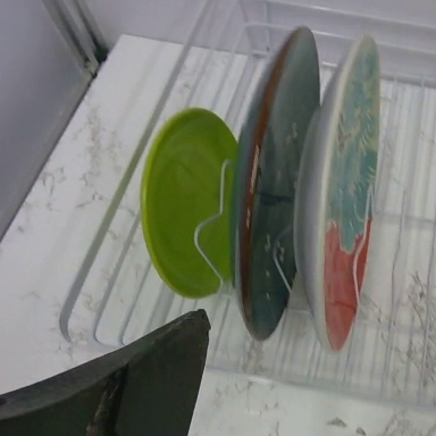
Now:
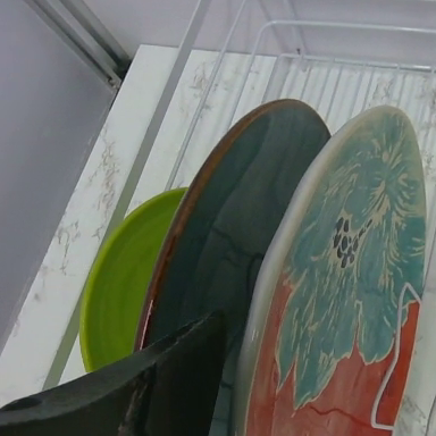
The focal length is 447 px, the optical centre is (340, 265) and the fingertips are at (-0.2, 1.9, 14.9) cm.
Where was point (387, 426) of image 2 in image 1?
[352, 307]
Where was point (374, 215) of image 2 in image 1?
[352, 131]
